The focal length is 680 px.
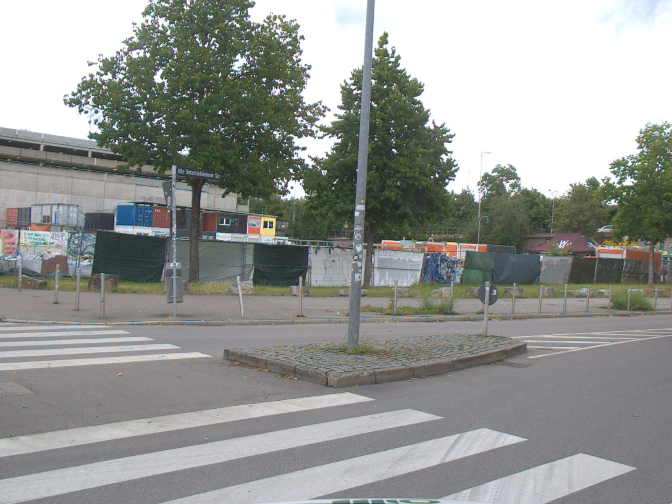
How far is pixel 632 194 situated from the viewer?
43187mm

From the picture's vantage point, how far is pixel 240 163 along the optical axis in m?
22.2

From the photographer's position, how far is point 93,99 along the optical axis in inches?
823

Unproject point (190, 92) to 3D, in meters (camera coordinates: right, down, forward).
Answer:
(-4.73, -4.95, 22.13)

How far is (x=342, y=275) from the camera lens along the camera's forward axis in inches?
1274

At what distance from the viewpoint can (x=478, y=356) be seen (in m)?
10.5

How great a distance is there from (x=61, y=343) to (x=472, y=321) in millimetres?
11265

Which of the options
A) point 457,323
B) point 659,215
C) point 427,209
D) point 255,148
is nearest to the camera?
point 457,323

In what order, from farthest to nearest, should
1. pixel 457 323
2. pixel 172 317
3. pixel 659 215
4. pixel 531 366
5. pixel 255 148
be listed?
pixel 659 215 → pixel 255 148 → pixel 457 323 → pixel 172 317 → pixel 531 366

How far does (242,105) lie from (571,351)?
1272 centimetres

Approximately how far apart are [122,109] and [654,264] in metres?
44.2

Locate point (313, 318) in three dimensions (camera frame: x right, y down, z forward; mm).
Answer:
(-544, 1500, 16216)

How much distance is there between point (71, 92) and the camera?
21.1 meters

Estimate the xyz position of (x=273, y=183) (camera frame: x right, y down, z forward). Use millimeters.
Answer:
(-2062, -2133, 22291)

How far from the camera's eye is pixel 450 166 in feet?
91.4

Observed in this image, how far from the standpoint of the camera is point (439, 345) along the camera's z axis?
36.9 feet

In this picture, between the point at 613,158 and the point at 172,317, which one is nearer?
the point at 172,317

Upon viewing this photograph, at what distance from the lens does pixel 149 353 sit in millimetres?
10397

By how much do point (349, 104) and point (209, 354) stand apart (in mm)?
19380

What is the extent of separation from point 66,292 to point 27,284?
4.19 feet

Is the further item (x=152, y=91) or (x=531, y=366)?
(x=152, y=91)

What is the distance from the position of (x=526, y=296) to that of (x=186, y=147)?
17.3 metres

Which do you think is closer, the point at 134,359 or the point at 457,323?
the point at 134,359
